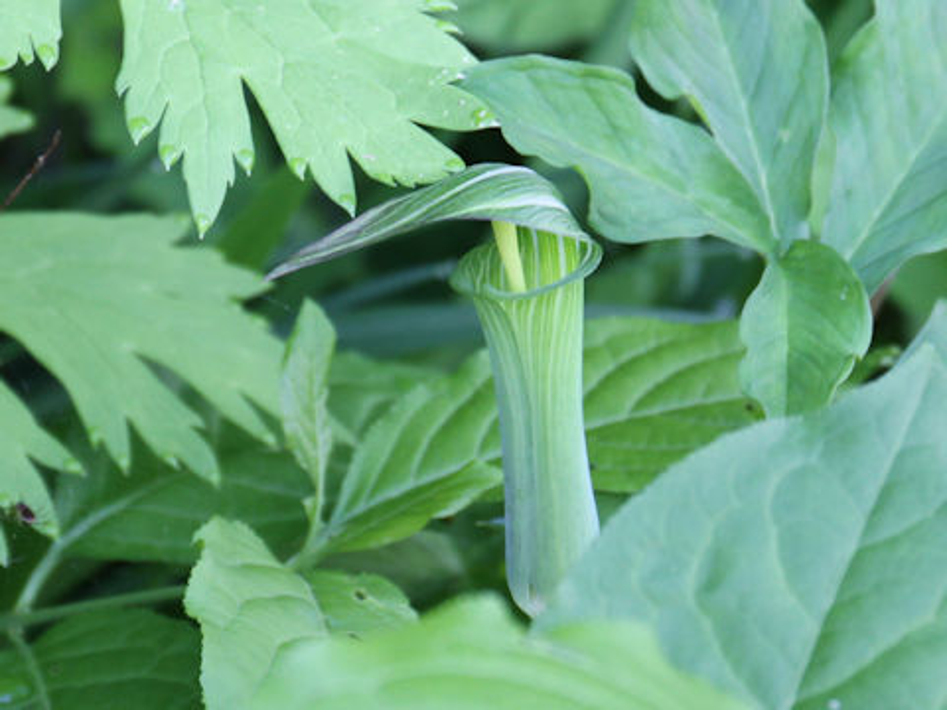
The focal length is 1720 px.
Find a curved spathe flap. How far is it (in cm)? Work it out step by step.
Location: (450, 204)
Opposite edges: (269, 275), (553, 192)
Size in pixels = sqrt((553 - 269)^2 + (275 - 192)^2) = 296 px
Actual size ≈ 5.3 cm
Depth = focal length * actual size / size in pixels = 1720 * 5.3 / 296 = 30.8 cm
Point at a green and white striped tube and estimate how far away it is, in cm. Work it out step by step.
Location: (535, 397)
Opposite edges: (527, 231), (543, 606)
Size in pixels = sqrt((543 - 527)^2 + (606 - 231)^2) = 375 px
Actual size ≈ 7.0 cm
Depth = focal length * actual size / size in pixels = 1720 * 7.0 / 375 = 32.1 cm
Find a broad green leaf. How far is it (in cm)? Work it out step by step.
Location: (622, 425)
Opposite edges: (342, 488), (736, 365)
Size in pixels = sqrt((736 - 342)^2 + (488 - 365)^2) = 413 px
Actual size ≈ 10.1 cm
Depth = focal length * actual size / size in pixels = 1720 * 10.1 / 413 = 42.1 cm
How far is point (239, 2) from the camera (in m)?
0.377
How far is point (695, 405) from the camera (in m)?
0.429
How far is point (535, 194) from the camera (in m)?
0.307
